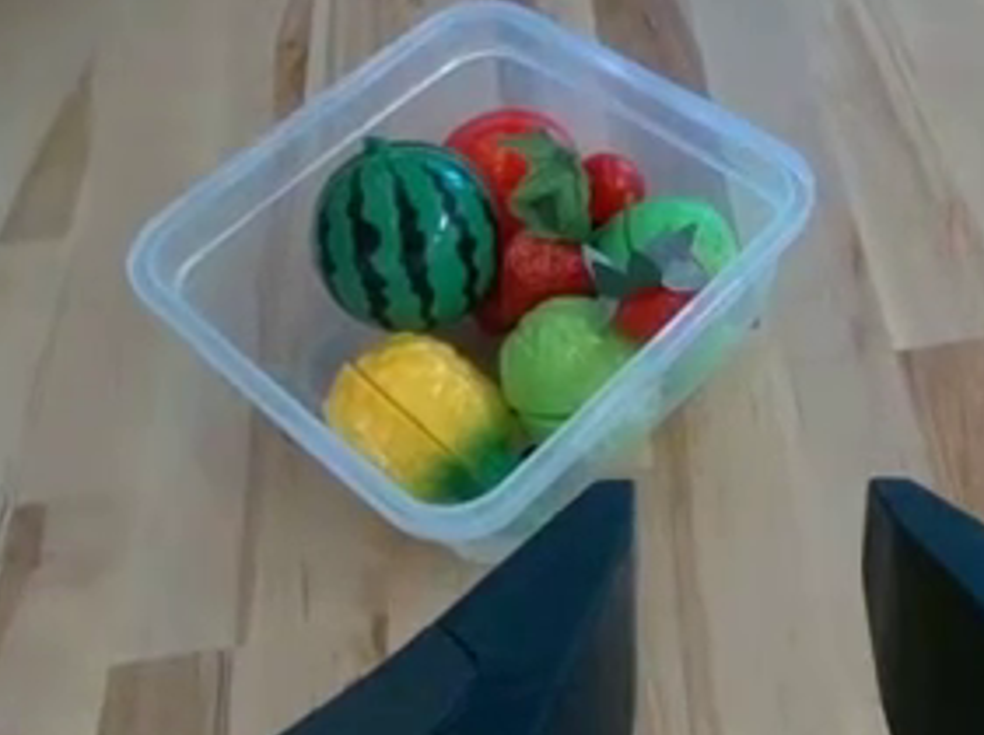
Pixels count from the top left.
Should I tell a person facing the camera to turn to their left from the striped watermelon to find the toy fruits? yes
If the picture were rotated 90 degrees to the left, would the toy fruits sit above or below the striped watermelon? above
If a printer prints this photo starting from its top edge, which of the toy fruits or the striped watermelon gets printed first? the striped watermelon
